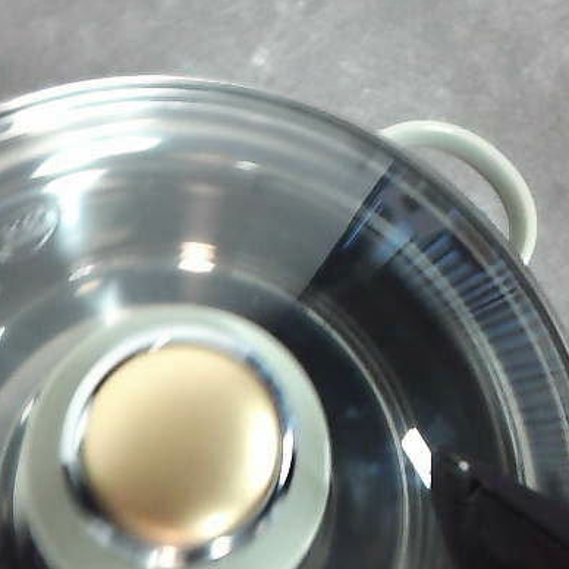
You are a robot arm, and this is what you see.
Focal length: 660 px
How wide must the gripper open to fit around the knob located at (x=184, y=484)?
About 3.9 centimeters across.
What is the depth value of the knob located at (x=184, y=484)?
I'd say 12.5 centimeters.
